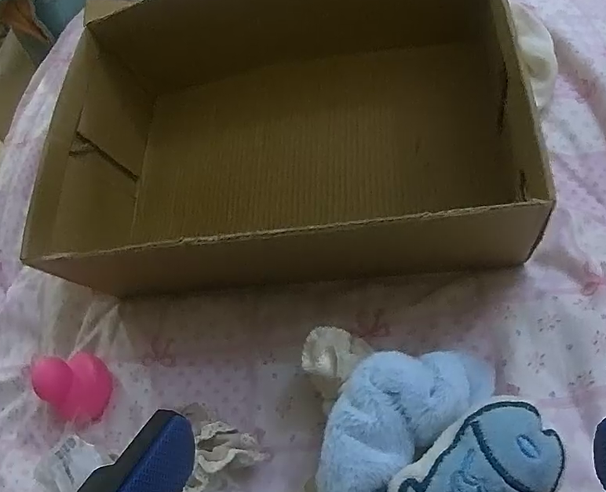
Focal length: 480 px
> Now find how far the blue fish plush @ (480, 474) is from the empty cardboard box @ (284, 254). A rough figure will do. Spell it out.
fourteen centimetres
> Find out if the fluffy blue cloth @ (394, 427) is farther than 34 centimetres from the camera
nope
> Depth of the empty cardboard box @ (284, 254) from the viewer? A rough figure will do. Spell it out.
twenty-three centimetres
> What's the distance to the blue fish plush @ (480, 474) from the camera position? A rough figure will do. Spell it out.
thirteen centimetres
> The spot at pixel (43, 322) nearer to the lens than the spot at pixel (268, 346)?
nope
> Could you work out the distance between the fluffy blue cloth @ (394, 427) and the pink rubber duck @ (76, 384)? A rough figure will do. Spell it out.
twenty centimetres
